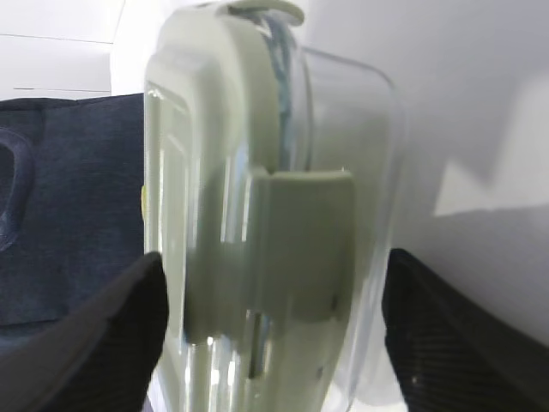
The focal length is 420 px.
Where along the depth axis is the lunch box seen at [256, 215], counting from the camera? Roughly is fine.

3 inches.

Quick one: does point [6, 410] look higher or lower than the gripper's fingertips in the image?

Lower.

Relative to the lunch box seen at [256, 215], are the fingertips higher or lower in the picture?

Lower.

